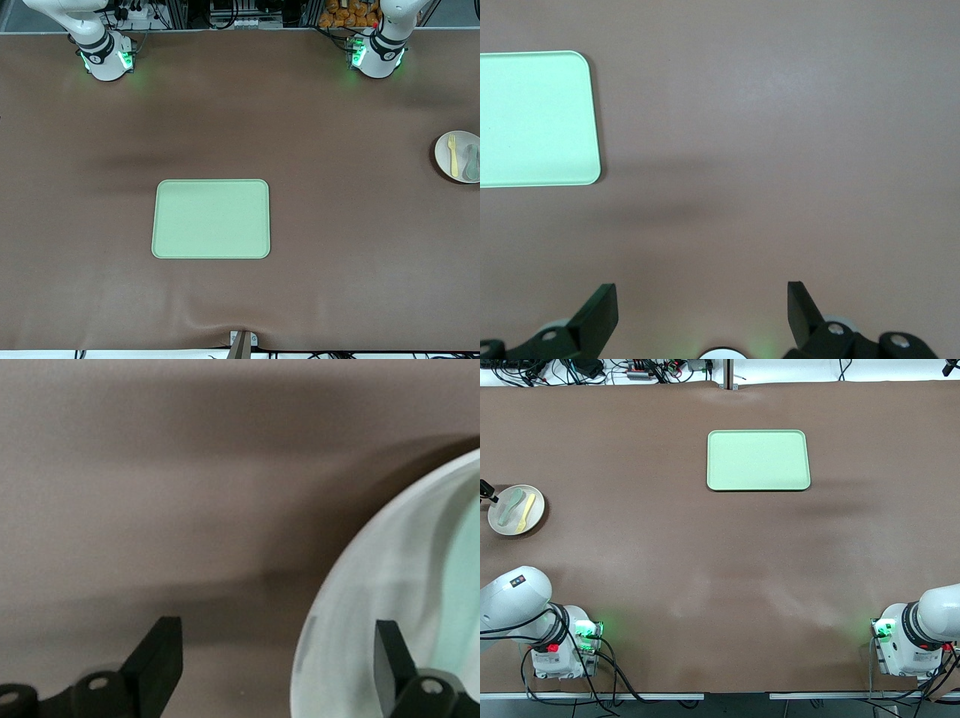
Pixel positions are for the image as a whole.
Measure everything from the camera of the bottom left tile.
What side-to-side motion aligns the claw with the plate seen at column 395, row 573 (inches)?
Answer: 1.9 right
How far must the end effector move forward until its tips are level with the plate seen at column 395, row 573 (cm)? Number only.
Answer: 2.4
